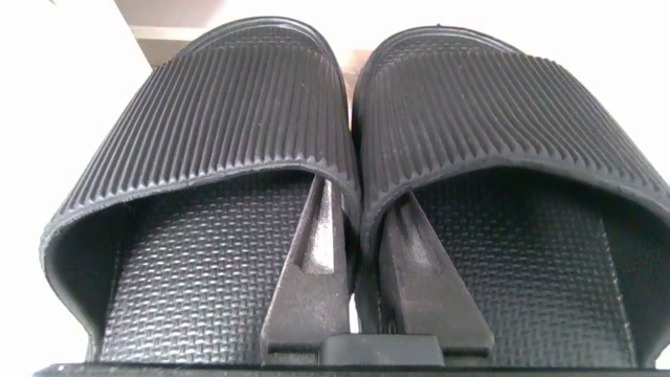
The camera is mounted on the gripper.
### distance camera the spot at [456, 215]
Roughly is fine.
The depth of the spot at [456, 215] is 164 millimeters.

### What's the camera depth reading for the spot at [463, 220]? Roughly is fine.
The scene depth at the spot at [463, 220] is 164 millimeters.

